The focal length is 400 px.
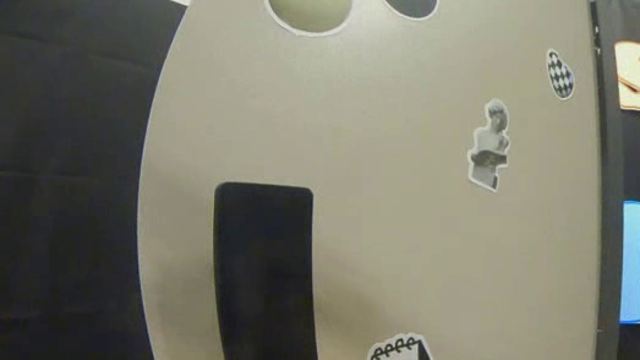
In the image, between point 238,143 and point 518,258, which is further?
point 518,258

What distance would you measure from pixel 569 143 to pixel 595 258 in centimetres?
11.6

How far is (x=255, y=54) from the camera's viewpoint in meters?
0.149

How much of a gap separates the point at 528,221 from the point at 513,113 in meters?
0.080

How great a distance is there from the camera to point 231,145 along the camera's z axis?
0.143 m

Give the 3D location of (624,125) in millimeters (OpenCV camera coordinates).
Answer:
(630, -162, 646)

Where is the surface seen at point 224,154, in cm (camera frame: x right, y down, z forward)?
(-3.6, -1.1, 14.1)

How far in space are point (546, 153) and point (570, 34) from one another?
0.144 meters

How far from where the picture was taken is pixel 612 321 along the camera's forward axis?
0.247 meters

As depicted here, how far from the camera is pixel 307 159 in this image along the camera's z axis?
15.6 cm

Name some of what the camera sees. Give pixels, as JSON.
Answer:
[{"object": "door", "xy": [401, 250]}]

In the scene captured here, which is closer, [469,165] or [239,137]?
[239,137]

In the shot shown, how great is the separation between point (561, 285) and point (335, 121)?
0.689 feet

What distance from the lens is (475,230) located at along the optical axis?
19.6cm

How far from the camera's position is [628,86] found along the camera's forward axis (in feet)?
2.175

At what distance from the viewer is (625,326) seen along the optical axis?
1.764 ft

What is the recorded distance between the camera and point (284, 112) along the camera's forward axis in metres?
0.154
